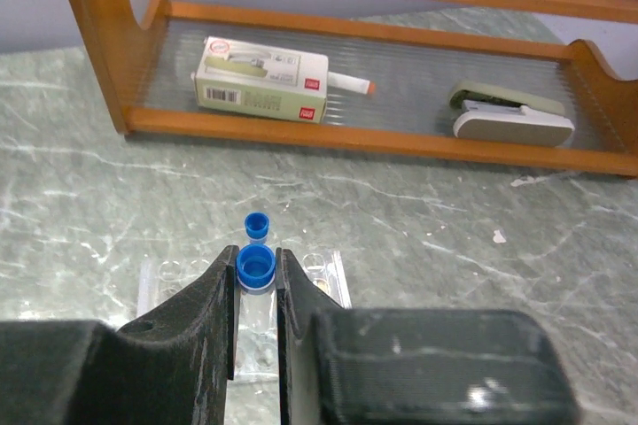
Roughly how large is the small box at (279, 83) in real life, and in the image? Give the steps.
Physical size ≈ 11.0 cm
Opposite edges: (197, 70), (326, 91)
Size in pixels = sqrt((326 - 197)^2 + (91 - 70)^2) = 131 px
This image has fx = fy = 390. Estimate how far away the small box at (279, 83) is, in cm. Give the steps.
Depth = focal length * physical size / size in pixels = 390 * 11.0 / 131 = 32.7 cm
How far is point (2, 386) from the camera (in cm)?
3.1
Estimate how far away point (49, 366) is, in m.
0.032
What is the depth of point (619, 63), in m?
0.451
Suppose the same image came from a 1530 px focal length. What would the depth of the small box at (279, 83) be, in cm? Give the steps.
Depth = focal length * physical size / size in pixels = 1530 * 11.0 / 131 = 128.5 cm
